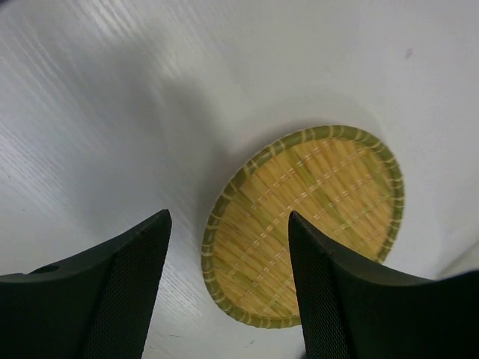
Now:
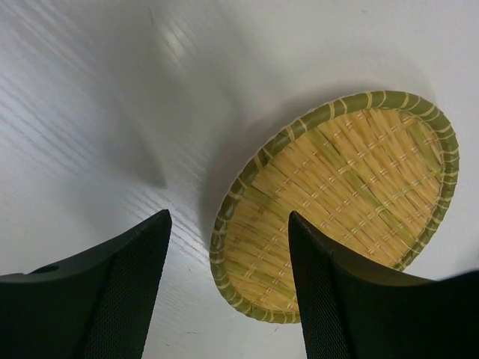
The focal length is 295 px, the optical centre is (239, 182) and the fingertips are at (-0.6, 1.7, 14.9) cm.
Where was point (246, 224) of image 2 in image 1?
[233, 225]
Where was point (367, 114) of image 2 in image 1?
[330, 142]
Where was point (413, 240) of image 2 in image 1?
[372, 257]
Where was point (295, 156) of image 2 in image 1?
[274, 170]
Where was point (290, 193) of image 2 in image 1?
[270, 203]
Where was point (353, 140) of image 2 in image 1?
[320, 163]
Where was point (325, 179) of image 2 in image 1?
[298, 194]
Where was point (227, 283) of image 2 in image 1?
[213, 278]
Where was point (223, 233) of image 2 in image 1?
[214, 228]
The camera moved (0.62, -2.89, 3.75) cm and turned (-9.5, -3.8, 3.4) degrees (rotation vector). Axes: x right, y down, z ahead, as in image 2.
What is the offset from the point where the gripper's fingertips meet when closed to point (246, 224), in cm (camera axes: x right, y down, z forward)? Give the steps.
Match in image 1: (233, 225)
Lens distortion: small
With the camera's turn undone = (233, 225) rotated by (9.5, 3.8, -3.4) degrees = (254, 176)
Disparity in y = 176 - 224 = -48 px
Pixels from centre = 176 - 182 = -6 px
Depth = (focal length · move down - pixels from centre · move ahead) / disparity = (295 · (-2.89) - (-6) · 3.75) / (-48) = (-852.55 - (-22.5)) / (-48) = -830.05 / (-48) = 17.3 cm
Right of the camera = (x - centre x) · depth / focal length = (246 - 239) · 17.3 / 295 = 0.4 cm
Down from the camera = (y - centre y) · depth / focal length = (224 - 182) · 17.3 / 295 = 2.5 cm
From the fingertips = (right, down, depth) - fingertips = (0.4, 2.5, 17.3) - (-0.6, 1.7, 14.9) = (1.0, 0.8, 2.4) cm
Is that point where the fingertips would close? no
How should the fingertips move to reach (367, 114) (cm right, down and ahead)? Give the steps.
Match in image 1: (330, 142)
Lens distortion: small
With the camera's turn undone = (330, 142) rotated by (9.5, 3.8, -3.4) degrees = (352, 83)
Disparity in y = 83 - 114 = -31 px
Pixels from centre = 83 - 182 = -99 px
Depth = (focal length · move down - pixels from centre · move ahead) / disparity = (295 · (-2.89) - (-99) · 3.75) / (-31) = (-852.55 - (-371.25)) / (-31) = -481.3 / (-31) = 15.5 cm
Right of the camera = (x - centre x) · depth / focal length = (367 - 239) · 15.5 / 295 = 6.7 cm
Down from the camera = (y - centre y) · depth / focal length = (114 - 182) · 15.5 / 295 = -3.6 cm
From the fingertips = (right, down, depth) - fingertips = (6.7, -3.6, 15.5) - (-0.6, 1.7, 14.9) = (7.3, -5.3, 0.6) cm
Is that point where the fingertips would close? no
